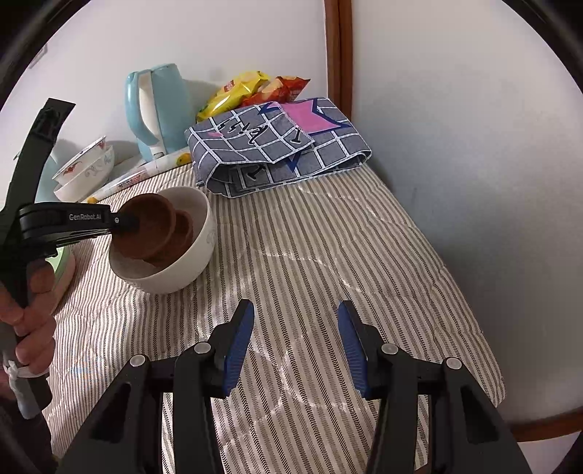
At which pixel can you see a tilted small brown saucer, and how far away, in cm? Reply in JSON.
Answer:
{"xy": [146, 226], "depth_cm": 19.3}

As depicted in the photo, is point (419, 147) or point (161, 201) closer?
point (161, 201)

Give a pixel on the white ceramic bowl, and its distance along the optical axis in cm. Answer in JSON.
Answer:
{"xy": [182, 265], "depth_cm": 16.5}

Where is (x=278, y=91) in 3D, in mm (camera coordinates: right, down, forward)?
(-31, -275, 323)

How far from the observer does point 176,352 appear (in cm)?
16.8

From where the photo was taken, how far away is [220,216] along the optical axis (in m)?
0.271

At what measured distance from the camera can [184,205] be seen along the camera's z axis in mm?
222

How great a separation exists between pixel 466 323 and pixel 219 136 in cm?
40.7

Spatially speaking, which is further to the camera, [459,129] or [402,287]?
[459,129]

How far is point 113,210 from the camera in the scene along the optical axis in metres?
0.309

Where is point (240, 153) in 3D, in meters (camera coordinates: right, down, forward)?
(-0.077, -0.131, 0.285)

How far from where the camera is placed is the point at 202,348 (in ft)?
0.244

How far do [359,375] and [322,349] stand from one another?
4.04 inches

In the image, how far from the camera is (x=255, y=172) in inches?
11.82

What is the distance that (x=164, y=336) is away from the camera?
0.176 metres

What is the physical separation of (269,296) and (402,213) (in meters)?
0.193

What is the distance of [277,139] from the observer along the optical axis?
12.51 inches

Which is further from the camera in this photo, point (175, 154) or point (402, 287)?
point (175, 154)

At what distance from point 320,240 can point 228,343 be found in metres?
0.174
